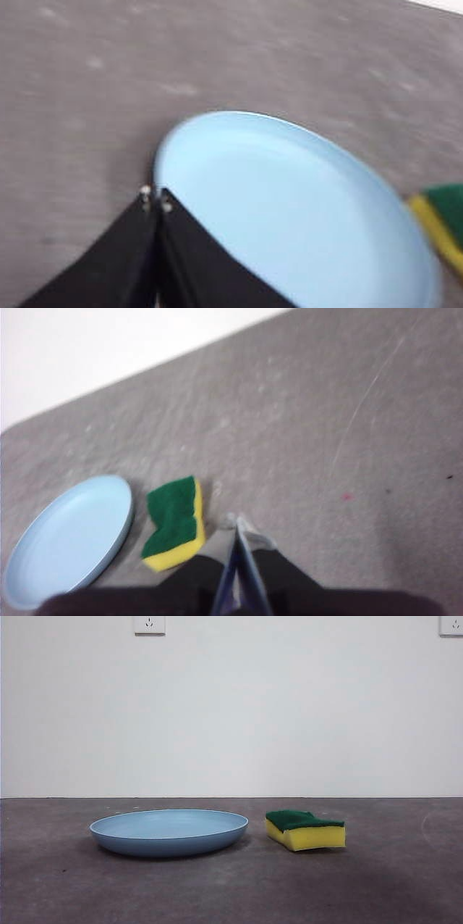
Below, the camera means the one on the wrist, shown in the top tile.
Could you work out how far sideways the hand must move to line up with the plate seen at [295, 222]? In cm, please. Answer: right 9.9 centimetres
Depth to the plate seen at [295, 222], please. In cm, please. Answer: 40.9 centimetres
